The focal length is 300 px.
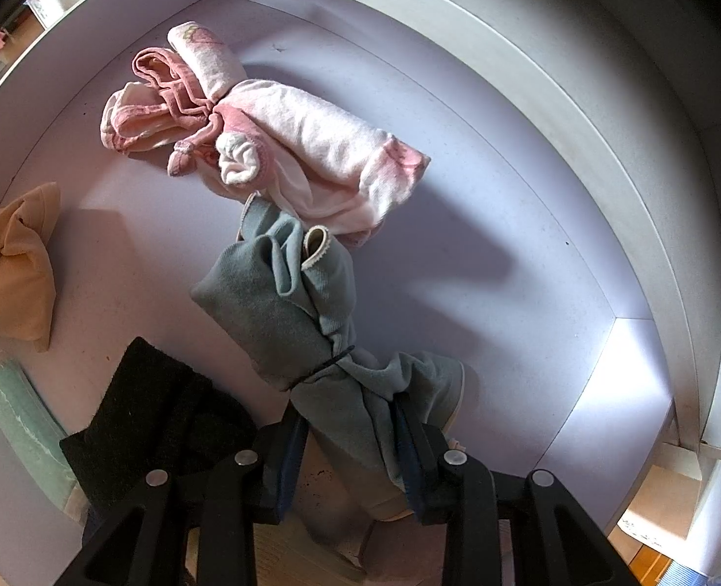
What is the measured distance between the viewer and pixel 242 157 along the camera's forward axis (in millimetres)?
117

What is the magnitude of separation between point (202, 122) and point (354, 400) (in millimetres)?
168

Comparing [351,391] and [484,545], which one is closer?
[484,545]

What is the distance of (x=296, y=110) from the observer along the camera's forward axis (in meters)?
0.13

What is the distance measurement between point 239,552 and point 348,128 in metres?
0.16

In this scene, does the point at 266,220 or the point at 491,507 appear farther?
the point at 266,220

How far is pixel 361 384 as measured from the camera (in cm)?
11.7

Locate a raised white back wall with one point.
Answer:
(624, 140)

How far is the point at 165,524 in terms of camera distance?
47mm

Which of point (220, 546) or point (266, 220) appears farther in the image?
point (266, 220)

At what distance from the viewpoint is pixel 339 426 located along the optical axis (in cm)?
10.9

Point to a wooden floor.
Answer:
(286, 562)

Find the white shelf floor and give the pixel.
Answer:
(526, 253)

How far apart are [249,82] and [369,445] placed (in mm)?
190

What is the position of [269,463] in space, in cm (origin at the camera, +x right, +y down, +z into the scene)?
(-2.9, 5.4, 8.3)

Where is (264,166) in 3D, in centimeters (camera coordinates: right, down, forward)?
(-4.1, -5.6, 12.0)

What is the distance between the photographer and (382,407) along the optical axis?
0.12 meters

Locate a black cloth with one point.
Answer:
[159,410]

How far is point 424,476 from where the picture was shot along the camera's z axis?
0.08 m

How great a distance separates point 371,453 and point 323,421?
0.076ft

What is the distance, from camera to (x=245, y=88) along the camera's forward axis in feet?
0.42

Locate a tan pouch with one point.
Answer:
[7, 277]
